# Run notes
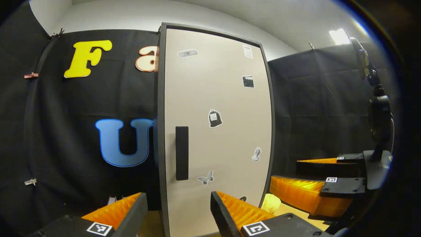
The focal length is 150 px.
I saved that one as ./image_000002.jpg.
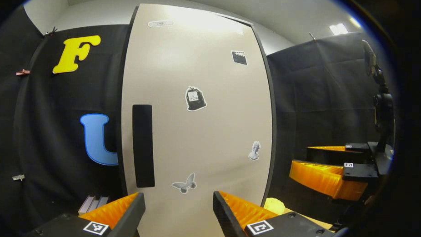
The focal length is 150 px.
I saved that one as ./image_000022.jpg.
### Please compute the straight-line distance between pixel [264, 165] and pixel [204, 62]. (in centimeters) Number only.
32.0

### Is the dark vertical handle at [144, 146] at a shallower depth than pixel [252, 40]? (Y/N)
Y

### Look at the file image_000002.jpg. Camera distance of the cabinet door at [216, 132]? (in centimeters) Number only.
38.3

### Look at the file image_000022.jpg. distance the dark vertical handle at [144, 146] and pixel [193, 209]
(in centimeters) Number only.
19.9

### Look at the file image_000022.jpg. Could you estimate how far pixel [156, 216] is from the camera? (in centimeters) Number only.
23.0

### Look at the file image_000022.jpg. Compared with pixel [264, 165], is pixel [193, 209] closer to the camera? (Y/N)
Y

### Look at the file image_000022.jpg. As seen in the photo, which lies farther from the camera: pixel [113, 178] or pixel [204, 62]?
pixel [113, 178]

